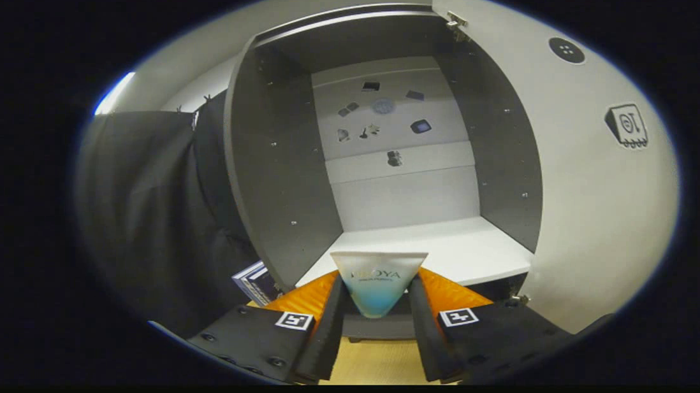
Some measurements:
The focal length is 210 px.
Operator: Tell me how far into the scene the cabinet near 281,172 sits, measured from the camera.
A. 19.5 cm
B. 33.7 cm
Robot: B
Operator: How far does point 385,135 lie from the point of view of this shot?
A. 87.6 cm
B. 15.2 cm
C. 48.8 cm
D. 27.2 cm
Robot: C
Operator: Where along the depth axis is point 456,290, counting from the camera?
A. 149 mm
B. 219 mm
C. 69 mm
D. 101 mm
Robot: D
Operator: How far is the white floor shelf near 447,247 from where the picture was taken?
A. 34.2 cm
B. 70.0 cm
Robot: A
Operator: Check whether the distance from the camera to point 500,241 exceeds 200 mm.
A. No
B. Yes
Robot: B
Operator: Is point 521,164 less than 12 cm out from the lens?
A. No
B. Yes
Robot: A
